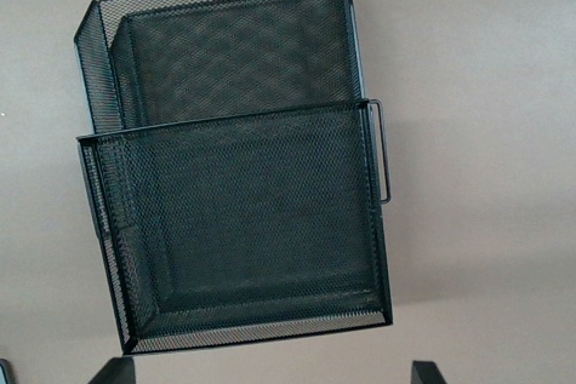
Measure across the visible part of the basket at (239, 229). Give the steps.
Real span ≈ 25.0 cm
Opposite edges: (101, 245), (379, 211)
Span in pixels = √((379 - 101)² + (245 - 211)²) = 280 px
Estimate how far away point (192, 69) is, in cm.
52.8
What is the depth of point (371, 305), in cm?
44.9
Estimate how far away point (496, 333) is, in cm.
57.7
